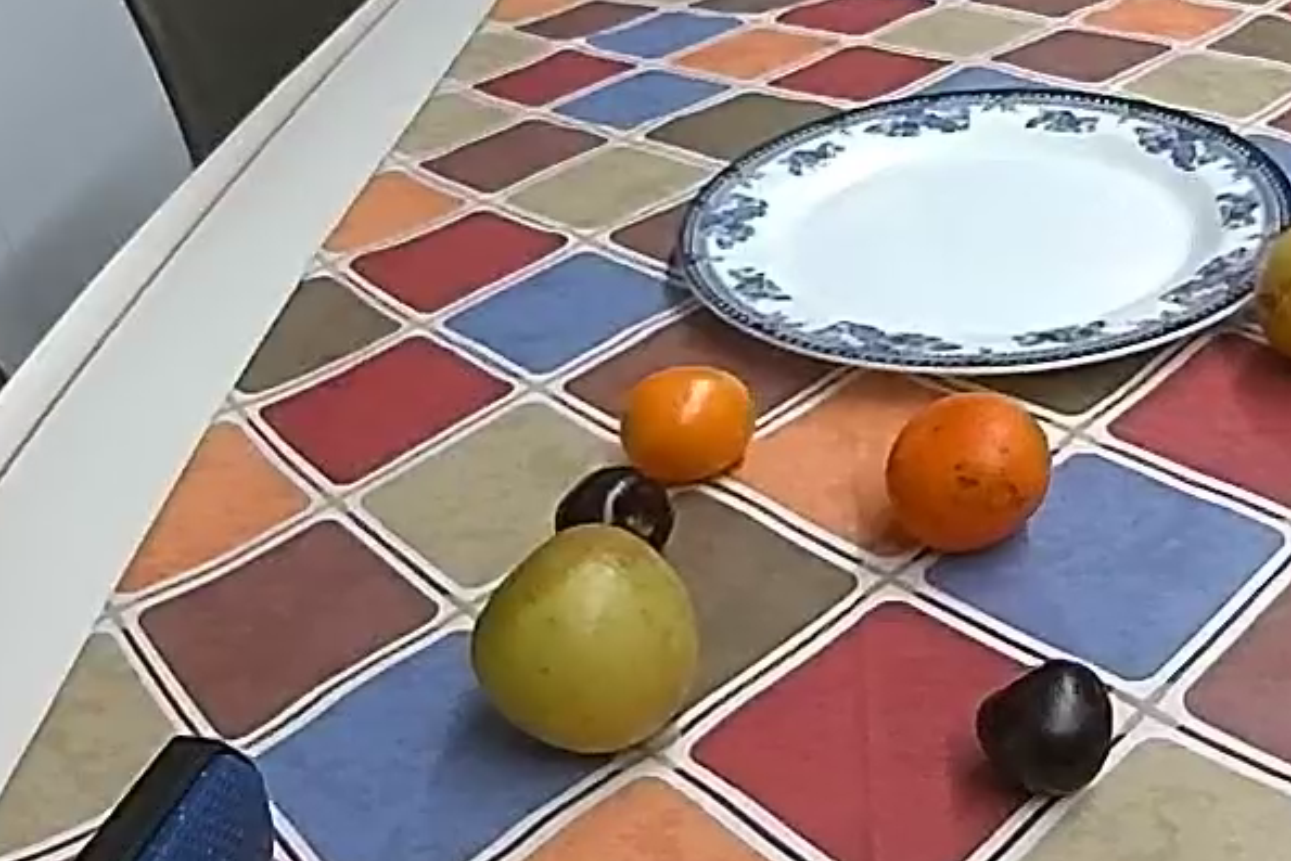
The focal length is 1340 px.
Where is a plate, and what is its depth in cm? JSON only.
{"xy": [979, 228], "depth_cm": 47.7}
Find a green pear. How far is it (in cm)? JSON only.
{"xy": [586, 640], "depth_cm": 26.4}
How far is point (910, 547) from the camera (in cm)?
33.7
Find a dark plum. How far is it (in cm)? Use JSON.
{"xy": [1044, 727], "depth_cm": 25.5}
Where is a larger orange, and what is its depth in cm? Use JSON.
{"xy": [968, 469], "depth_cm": 31.4}
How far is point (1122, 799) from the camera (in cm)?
25.9
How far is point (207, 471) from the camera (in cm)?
40.0
